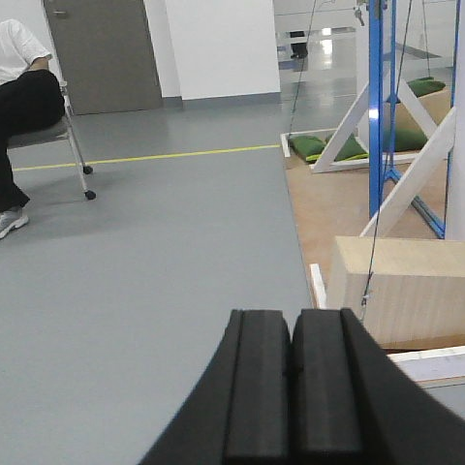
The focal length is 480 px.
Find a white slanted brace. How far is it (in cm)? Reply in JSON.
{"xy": [440, 144], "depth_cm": 172.0}
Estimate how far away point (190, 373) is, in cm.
144.5
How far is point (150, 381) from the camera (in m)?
1.433
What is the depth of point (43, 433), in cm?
128.4
